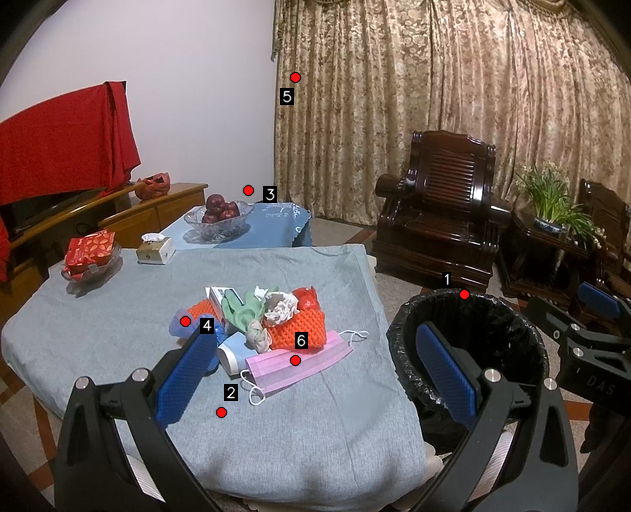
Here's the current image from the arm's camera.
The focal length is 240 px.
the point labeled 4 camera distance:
31.0 centimeters.
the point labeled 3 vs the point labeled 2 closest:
The point labeled 2.
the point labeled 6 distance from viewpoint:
35.9 centimeters.
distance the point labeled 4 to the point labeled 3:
237.4 centimeters.
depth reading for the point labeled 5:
209.8 centimeters.
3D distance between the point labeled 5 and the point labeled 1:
268.3 centimeters.
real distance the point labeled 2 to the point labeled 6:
14.5 centimeters.
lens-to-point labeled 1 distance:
47.9 centimeters.
